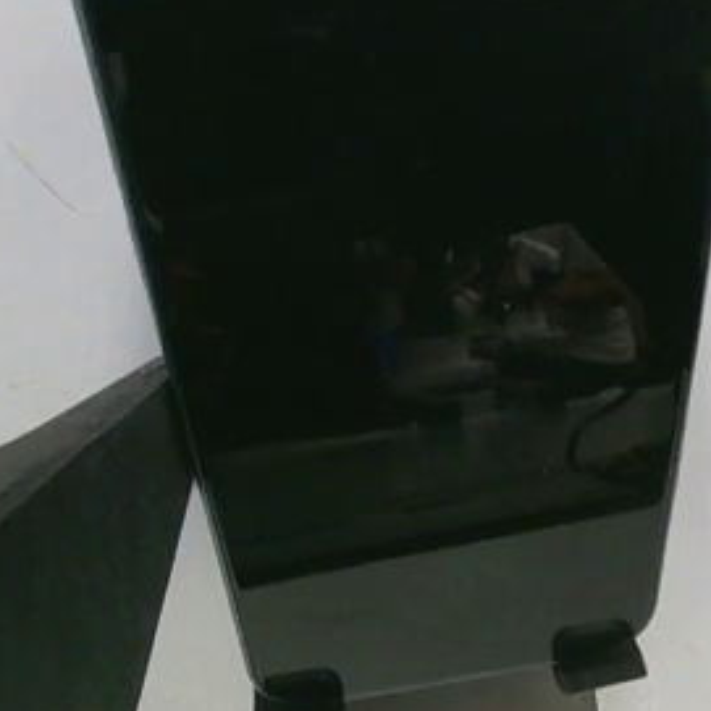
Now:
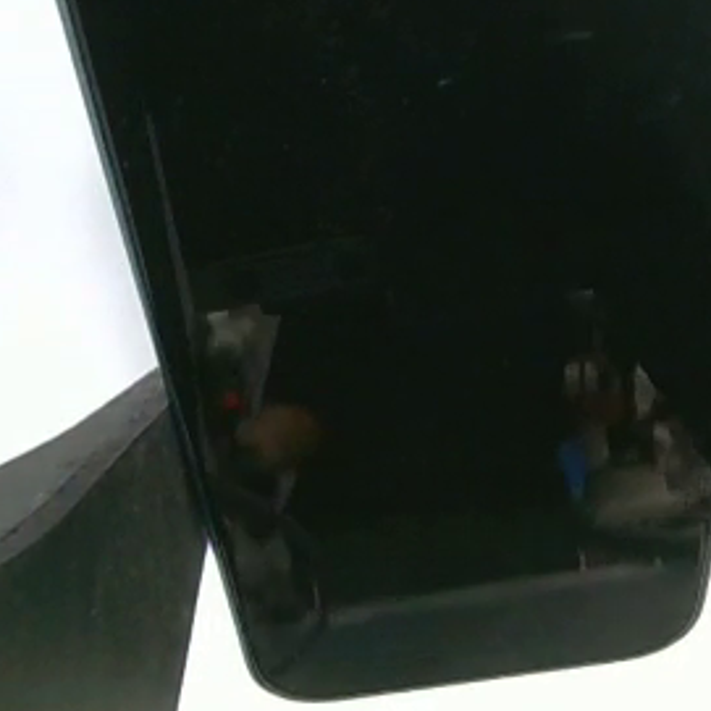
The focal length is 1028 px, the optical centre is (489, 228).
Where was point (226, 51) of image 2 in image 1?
moved
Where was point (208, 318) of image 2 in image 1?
moved
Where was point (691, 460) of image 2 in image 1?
moved
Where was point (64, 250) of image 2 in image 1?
out of view
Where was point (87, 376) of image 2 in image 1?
out of view
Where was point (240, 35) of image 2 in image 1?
moved
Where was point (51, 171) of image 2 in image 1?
out of view
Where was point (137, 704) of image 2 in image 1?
on the gripper
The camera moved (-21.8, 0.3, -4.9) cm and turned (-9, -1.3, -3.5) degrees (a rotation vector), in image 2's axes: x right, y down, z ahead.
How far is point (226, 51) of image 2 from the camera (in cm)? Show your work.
In image 1: it moved, so can't triangulate
Depth ≈ 8.3 cm
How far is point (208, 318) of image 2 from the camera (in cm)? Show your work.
In image 1: it moved, so can't triangulate
Depth ≈ 9.9 cm
